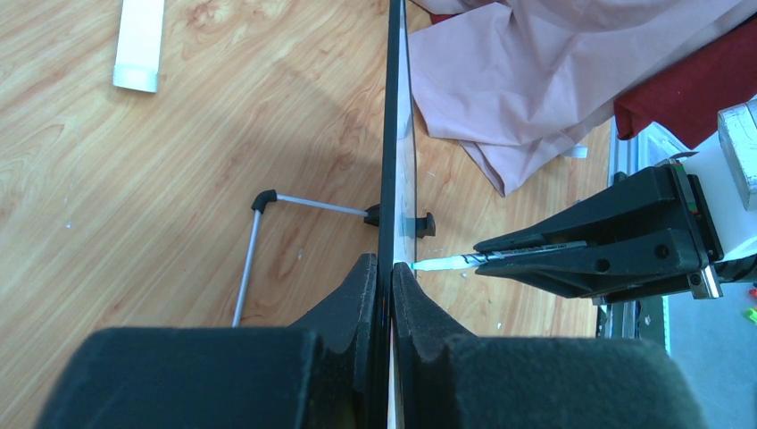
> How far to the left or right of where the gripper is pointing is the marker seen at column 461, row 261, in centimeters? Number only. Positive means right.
5
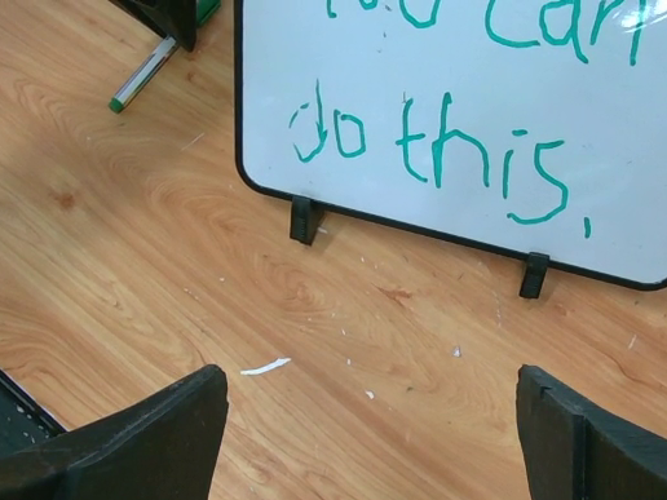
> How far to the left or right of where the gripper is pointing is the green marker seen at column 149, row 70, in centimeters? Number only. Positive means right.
-19
